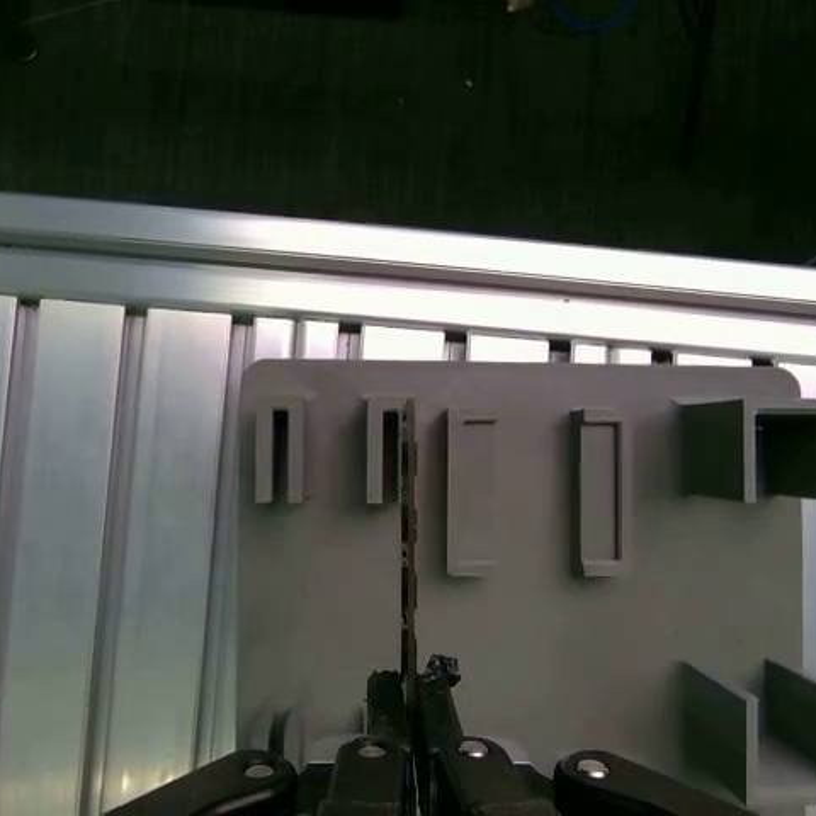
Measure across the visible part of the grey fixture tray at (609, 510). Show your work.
True span ≈ 20.6 cm
Opposite edges: (238, 577), (800, 588)
Span in pixels = √((800 − 238)² + (588 − 577)²) = 562 px
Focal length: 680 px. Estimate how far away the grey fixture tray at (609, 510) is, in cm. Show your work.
Depth = focal length × true span / span in pixels = 680 × 20.6 / 562 = 24.9 cm
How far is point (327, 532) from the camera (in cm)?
24.0
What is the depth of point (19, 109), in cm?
103.9
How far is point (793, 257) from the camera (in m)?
1.091
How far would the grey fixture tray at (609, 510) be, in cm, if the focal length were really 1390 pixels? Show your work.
Depth = focal length × true span / span in pixels = 1390 × 20.6 / 562 = 51.0 cm
